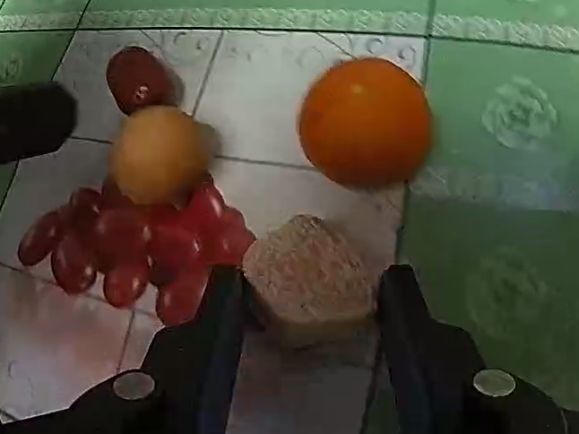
Of the beige chunk and the yellow fruit, nearest the camera position is the beige chunk.
The yellow fruit is approximately 0.03 meters in width.
Between the red date and the orange, the one closer to the camera is the orange.
The segment joining the red date at (138, 78) and the beige chunk at (310, 280) has a length of 0.09 meters.
